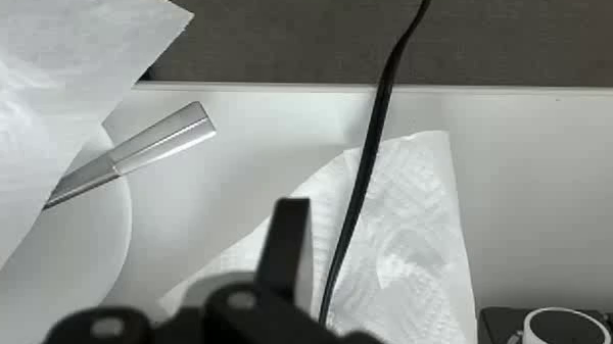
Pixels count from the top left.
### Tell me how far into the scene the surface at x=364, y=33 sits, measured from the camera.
118.9 cm, roughly.

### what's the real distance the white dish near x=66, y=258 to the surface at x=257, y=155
roughly 11.8 cm

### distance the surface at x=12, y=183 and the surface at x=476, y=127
Looks like 23.6 cm.

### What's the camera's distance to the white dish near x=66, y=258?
It's 42.4 cm away.

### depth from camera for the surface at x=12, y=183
Roughly 35.7 cm from the viewpoint.

